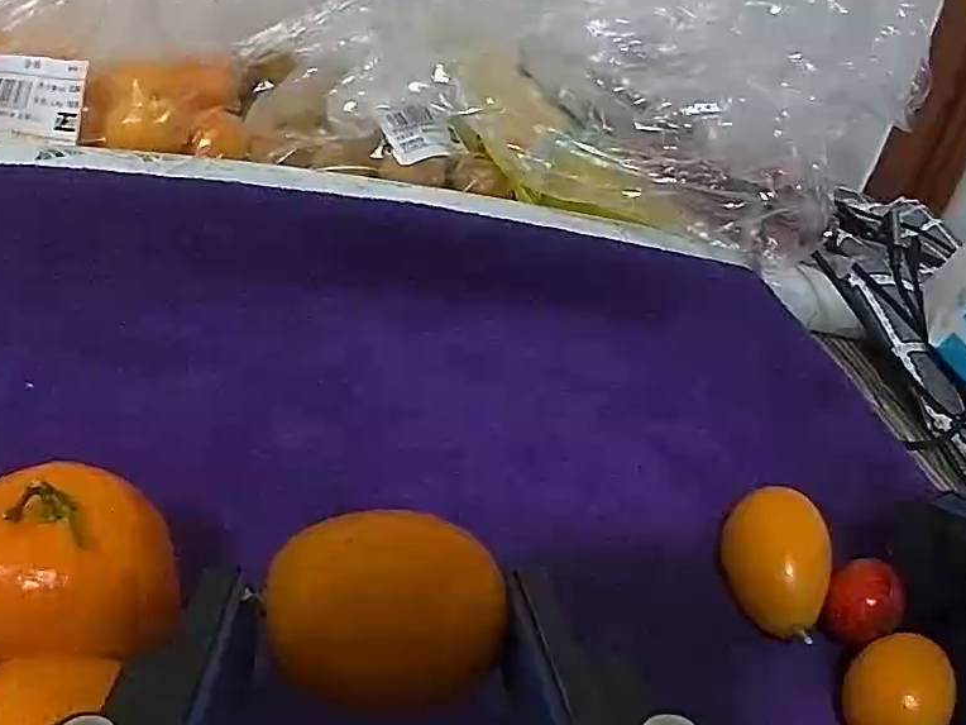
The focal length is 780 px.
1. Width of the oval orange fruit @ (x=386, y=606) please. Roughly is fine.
4cm
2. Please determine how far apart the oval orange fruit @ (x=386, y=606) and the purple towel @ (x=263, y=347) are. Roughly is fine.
13cm
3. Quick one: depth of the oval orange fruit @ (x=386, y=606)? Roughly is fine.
11cm
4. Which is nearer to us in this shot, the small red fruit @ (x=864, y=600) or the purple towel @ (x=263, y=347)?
The small red fruit
